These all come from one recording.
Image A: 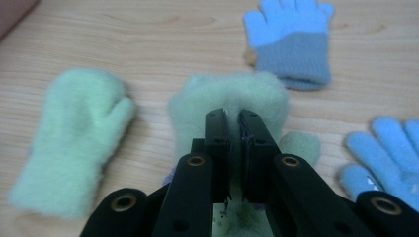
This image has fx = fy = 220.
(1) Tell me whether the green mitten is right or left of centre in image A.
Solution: Left.
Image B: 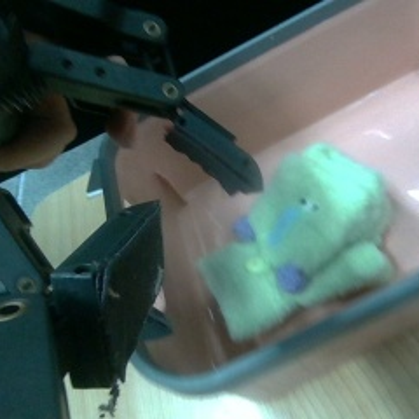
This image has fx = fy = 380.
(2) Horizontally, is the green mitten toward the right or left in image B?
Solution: Right.
